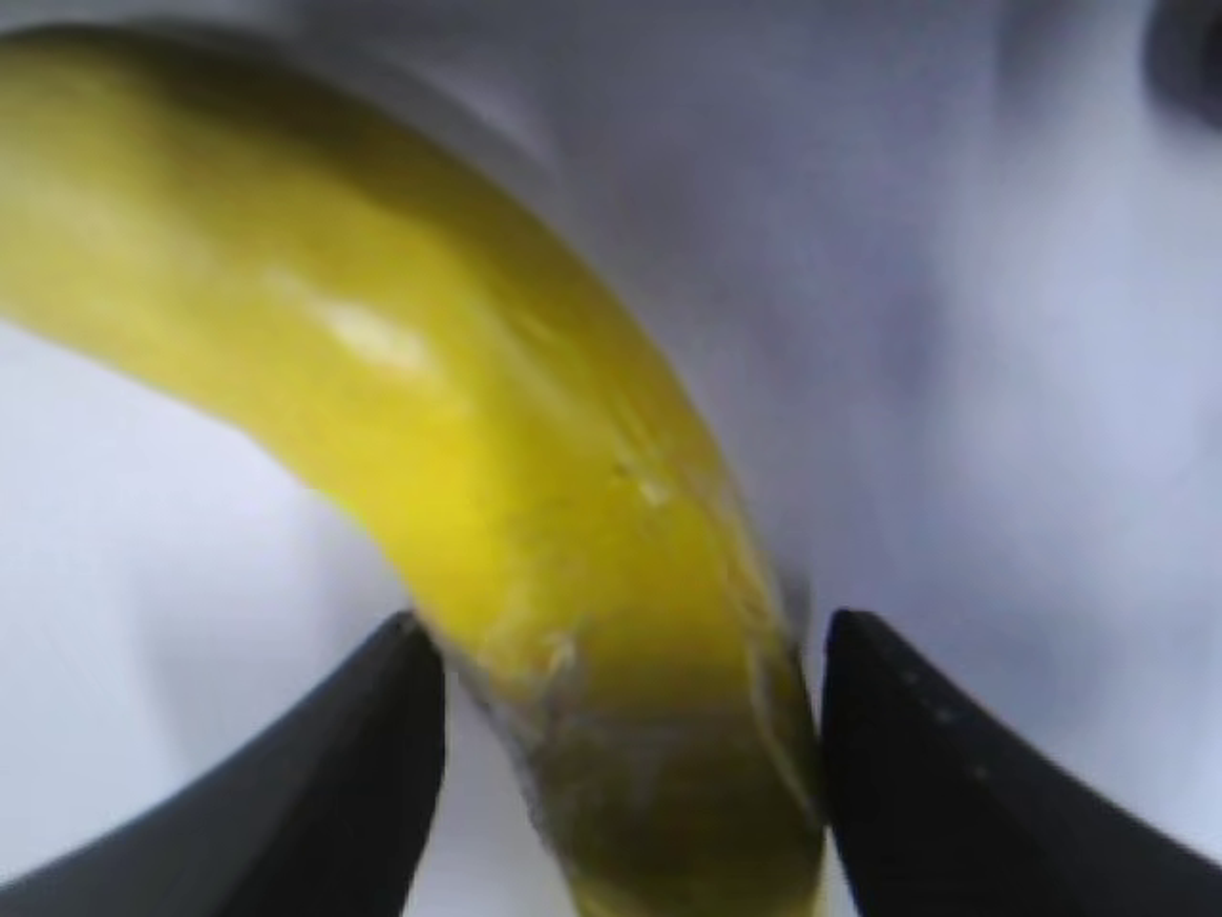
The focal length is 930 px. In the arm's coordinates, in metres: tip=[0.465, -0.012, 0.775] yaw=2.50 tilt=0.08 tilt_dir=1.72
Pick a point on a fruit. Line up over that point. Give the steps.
Fruit: pixel (518, 480)
Where the gripper would land: (632, 684)
Error right in the picture ≈ -0.012 m
Error up in the picture ≈ 0.040 m
Picture right, in the arm's axes = (cos(yaw), sin(yaw)) = (cos(2.50), sin(2.50)) = (-0.801, 0.598)
Picture up, in the arm's axes = (-sin(yaw), cos(yaw)) = (-0.598, -0.801)
Move = error right · picture right + error up · picture up = -0.012 · (-0.801, 0.598) + 0.040 · (-0.598, -0.801) = (-0.014, -0.039) m
Target = tip + move = (0.465, -0.012) + (-0.014, -0.039) = (0.451, -0.051) m
Length of the move = √((-0.014)² + (-0.039)²) = 0.041 m
Lined up already (within 0.02 m)? 0.041 ≥ 0.02, so no
